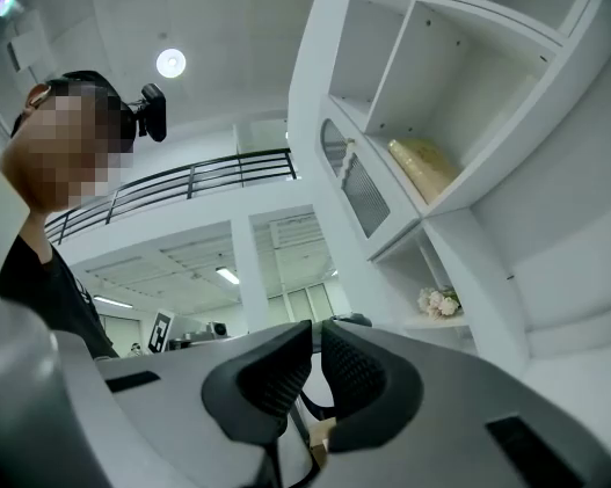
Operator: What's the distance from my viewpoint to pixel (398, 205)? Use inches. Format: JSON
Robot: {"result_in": 15.9}
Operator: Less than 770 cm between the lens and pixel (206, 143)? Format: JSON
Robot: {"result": true}
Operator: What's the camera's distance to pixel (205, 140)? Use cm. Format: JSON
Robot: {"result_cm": 318.3}
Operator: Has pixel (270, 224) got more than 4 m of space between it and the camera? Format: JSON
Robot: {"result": false}
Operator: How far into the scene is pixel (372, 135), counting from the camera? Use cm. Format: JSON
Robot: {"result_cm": 47.4}
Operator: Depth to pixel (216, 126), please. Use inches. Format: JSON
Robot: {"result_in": 124.4}
